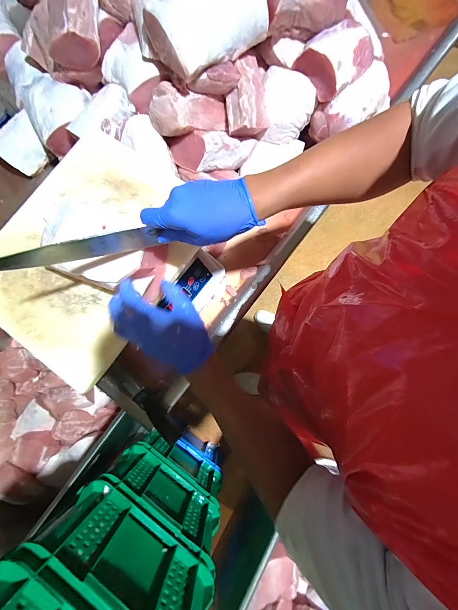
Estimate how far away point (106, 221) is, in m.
0.38
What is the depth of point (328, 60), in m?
0.53
